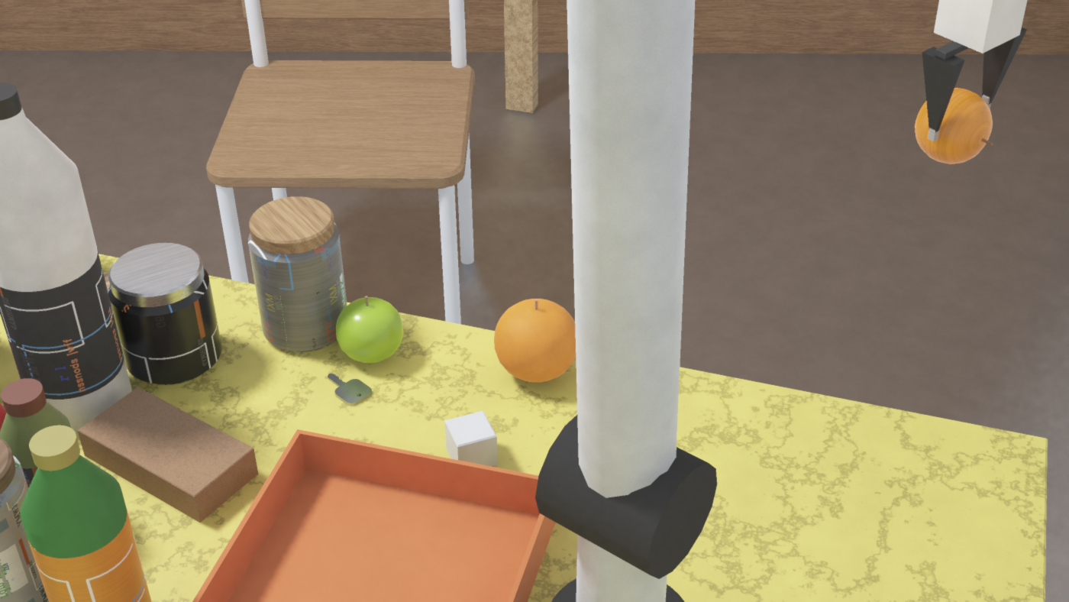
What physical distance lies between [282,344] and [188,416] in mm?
137

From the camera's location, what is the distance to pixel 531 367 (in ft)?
3.884

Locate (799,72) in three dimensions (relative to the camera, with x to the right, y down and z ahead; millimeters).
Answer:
(692, -596, 3508)

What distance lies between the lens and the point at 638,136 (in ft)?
2.188

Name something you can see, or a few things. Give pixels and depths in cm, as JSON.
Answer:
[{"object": "key", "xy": [350, 390], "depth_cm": 120.9}, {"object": "bottle", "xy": [79, 525], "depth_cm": 89.6}]

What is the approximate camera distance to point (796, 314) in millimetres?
2691

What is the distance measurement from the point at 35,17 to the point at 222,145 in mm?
1547

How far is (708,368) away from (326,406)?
4.777 ft

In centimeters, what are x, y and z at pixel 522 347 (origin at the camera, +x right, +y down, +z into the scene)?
(-1.0, 4.1, 117.8)

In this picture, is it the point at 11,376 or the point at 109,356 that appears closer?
the point at 109,356

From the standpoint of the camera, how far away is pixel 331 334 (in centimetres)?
125.3

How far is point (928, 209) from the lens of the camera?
9.813 feet

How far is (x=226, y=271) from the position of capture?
2.814 metres

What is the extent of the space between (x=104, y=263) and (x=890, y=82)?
254.8 cm

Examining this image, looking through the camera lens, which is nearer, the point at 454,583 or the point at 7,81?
the point at 454,583

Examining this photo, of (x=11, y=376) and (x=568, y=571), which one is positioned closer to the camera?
(x=568, y=571)

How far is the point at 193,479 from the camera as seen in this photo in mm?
1081

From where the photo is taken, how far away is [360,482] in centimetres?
111.7
